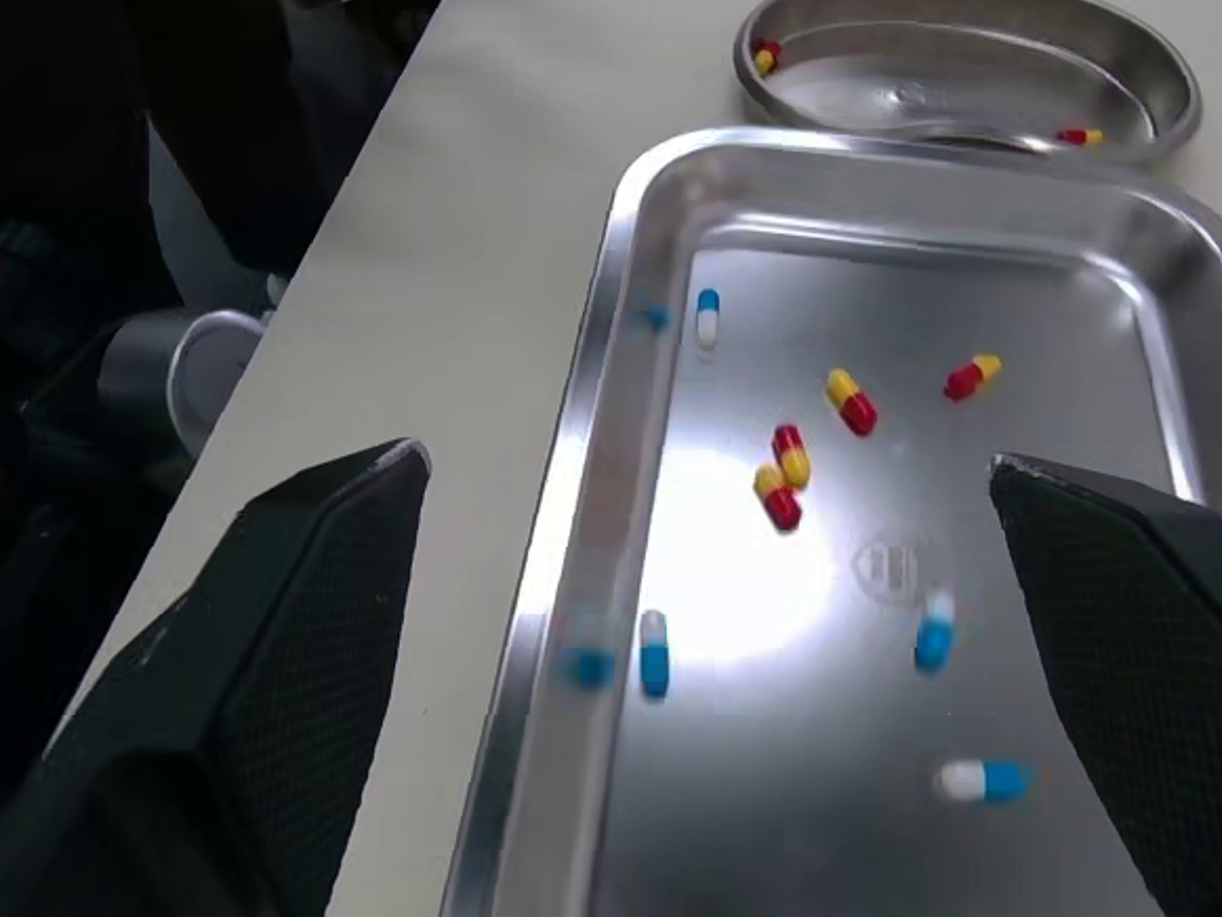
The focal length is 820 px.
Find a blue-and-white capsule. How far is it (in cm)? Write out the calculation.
Position in the image: (939, 613)
Edge pixels: (934, 592), (934, 671)
Apparent span = 671 - 592 = 79 px
True span ≈ 2.2 cm
Depth = focal length · true span / apparent span = 820 · 2.2 / 79 = 22.8 cm
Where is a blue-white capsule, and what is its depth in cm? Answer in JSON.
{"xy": [968, 779], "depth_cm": 20.0}
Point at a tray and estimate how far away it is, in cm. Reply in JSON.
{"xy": [922, 55], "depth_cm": 35.8}
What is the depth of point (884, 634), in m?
0.22
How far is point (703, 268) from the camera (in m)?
0.29
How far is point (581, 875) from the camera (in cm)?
18.8
